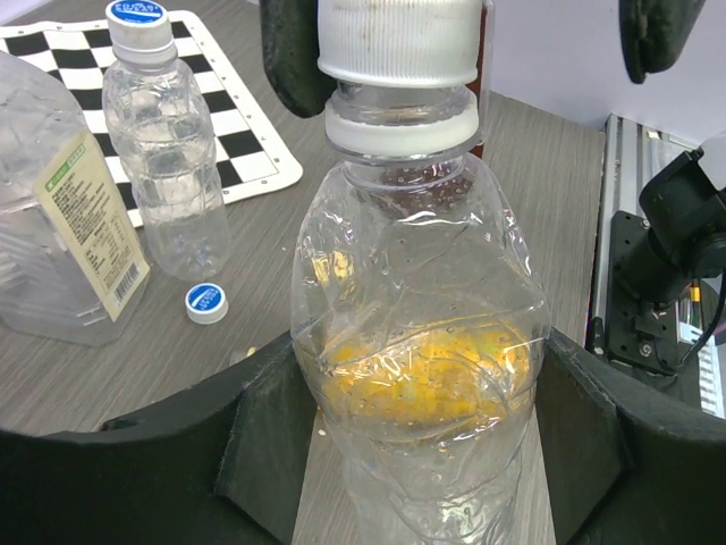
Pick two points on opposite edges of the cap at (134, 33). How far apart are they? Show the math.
Physical size ≈ 3.0 cm
Opposite edges: (111, 38), (170, 26)
Size in the image = √((170 - 111)² + (38 - 26)²) = 60 px
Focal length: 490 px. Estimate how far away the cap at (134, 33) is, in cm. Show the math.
Distance = focal length × physical size / size in the image = 490 × 3.0 / 60 = 24.5 cm
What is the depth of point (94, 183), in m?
0.288
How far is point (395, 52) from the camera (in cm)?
8.0
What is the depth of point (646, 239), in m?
0.464
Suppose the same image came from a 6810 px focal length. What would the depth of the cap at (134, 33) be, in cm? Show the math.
Distance = focal length × physical size / size in the image = 6810 × 3.0 / 60 = 340.5 cm
